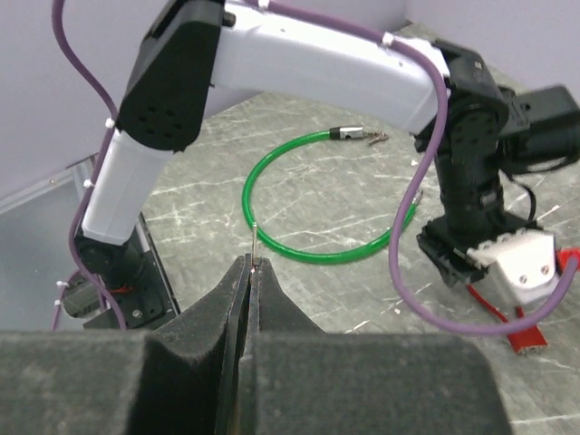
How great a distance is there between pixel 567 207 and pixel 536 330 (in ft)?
0.683

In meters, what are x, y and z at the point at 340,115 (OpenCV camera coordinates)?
(0.093, -0.190, 0.740)

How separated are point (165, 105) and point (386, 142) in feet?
1.569

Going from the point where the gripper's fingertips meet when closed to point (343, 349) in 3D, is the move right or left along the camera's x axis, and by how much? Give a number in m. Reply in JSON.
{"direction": "right", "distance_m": 0.019}

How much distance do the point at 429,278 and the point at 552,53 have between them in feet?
1.451

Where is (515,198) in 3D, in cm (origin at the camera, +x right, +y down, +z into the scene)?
(33.1, -2.7, 59.4)

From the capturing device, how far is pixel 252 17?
26.7 cm

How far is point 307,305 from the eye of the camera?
53.7cm

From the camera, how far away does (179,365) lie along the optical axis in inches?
1.65

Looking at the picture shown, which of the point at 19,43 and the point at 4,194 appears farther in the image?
the point at 4,194

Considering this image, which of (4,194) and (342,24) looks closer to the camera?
(342,24)

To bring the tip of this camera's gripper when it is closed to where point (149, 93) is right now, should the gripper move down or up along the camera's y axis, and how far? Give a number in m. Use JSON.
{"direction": "up", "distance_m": 0.108}

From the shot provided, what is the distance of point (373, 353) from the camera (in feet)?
0.107

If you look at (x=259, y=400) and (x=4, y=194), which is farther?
(x=4, y=194)

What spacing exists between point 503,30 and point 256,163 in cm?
50.2

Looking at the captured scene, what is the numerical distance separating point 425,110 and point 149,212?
497 millimetres

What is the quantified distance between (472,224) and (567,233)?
24.3 cm

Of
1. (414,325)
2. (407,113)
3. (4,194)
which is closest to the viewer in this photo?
(407,113)

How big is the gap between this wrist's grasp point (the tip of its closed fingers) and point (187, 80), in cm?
17.8

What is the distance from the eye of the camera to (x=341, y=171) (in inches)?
26.16

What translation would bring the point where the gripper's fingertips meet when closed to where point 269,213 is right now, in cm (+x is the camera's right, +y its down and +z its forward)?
(-1.9, -2.5, 48.3)

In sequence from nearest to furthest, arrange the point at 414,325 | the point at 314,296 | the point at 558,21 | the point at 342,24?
the point at 342,24
the point at 414,325
the point at 314,296
the point at 558,21

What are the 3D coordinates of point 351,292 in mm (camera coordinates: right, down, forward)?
(82, 102, 541)

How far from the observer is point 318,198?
63.7cm

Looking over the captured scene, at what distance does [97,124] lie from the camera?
721 millimetres

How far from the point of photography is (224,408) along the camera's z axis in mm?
62

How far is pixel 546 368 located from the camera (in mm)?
462
